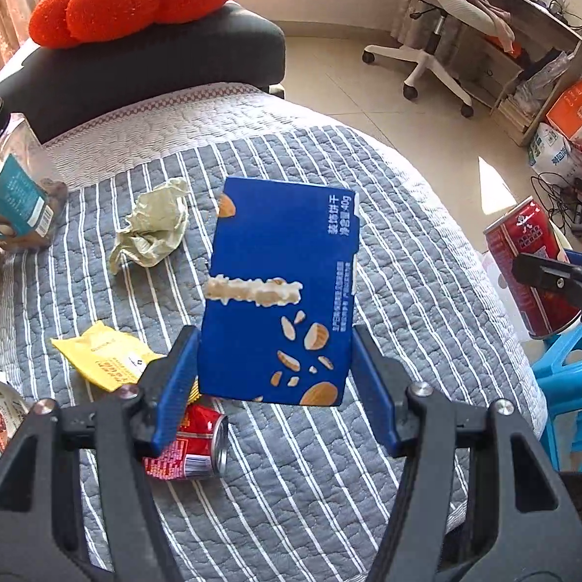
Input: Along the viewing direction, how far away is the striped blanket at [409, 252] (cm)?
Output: 30.6 cm.
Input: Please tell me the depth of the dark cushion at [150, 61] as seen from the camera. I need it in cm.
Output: 34.9 cm.
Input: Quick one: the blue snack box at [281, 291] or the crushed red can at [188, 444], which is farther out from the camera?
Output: The crushed red can.
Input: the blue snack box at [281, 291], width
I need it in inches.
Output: 2.3 in.
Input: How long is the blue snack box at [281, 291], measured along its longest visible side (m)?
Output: 0.087 m.
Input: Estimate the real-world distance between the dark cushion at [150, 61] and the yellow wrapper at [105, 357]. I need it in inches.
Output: 15.7 in.
